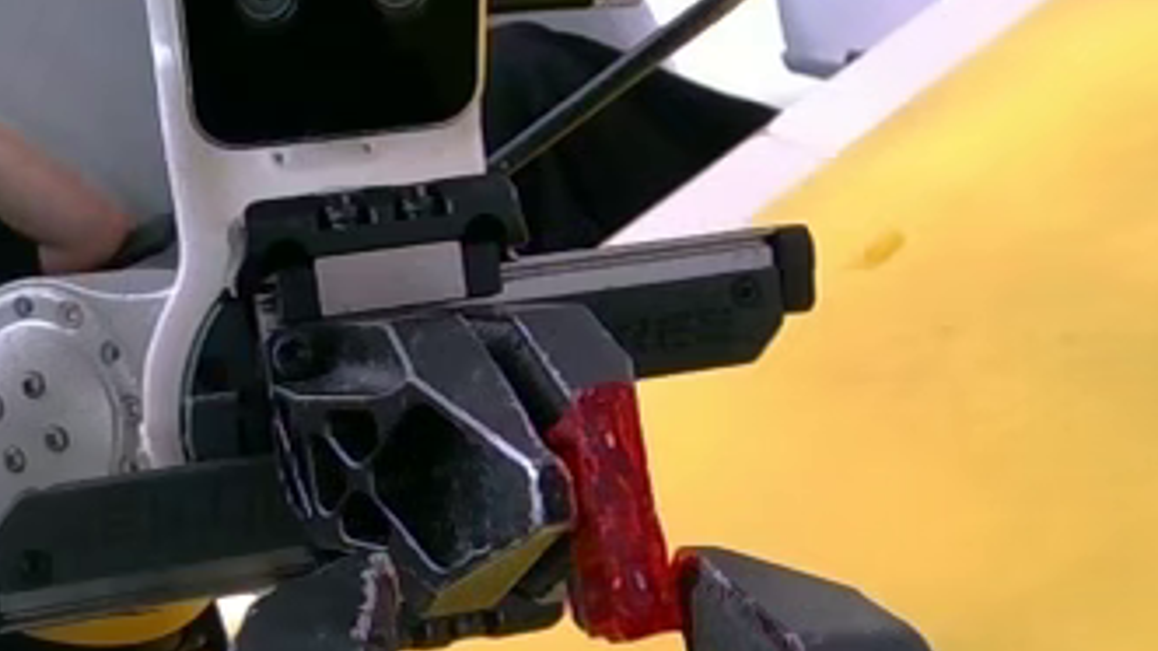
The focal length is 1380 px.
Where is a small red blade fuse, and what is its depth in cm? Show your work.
Location: (617, 516)
Edges: (596, 387), (631, 640)
Size in the image = sqrt((631 - 596)**2 + (640 - 387)**2) = 255 px
Physical size ~ 2.0 cm
Depth = focal length * physical size / size in the image = 1380 * 2.0 / 255 = 10.8 cm
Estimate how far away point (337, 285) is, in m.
0.177
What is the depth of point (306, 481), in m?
0.166
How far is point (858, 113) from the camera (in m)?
0.624
